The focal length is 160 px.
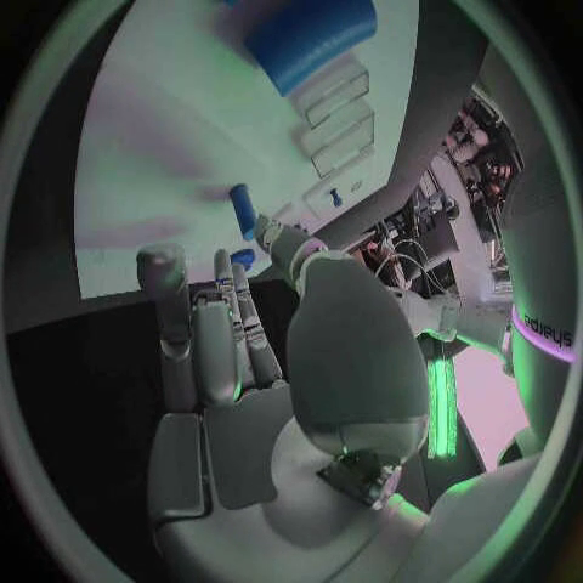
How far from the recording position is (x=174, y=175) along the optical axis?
0.093 meters

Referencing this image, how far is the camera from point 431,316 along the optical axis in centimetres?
33.9

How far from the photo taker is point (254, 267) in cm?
38.8

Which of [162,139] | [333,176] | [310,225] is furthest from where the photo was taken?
[310,225]

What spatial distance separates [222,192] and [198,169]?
36 mm

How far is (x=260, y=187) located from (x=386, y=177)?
275 millimetres

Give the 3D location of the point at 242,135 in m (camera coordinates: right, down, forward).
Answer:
(-0.033, -0.092, 0.097)

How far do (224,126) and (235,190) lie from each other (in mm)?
48

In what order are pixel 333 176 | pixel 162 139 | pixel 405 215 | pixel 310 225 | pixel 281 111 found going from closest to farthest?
1. pixel 162 139
2. pixel 281 111
3. pixel 333 176
4. pixel 310 225
5. pixel 405 215

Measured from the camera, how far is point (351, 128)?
10.9cm

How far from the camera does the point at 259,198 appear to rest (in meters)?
0.173

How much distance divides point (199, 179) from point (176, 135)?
39 millimetres

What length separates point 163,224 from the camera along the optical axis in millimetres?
124

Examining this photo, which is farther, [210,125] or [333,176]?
[333,176]

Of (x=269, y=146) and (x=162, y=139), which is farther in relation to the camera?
(x=269, y=146)

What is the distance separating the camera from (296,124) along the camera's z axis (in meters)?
0.106

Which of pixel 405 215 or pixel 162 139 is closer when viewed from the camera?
pixel 162 139

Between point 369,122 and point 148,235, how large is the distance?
21.9cm

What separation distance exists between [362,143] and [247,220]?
0.130 metres

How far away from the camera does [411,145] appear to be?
0.609 ft

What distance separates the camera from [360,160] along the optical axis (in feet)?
0.591

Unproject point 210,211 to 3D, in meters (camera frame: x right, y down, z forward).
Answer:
(-0.078, -0.065, 0.150)

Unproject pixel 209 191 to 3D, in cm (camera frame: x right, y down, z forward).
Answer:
(-6.9, -7.2, 12.6)
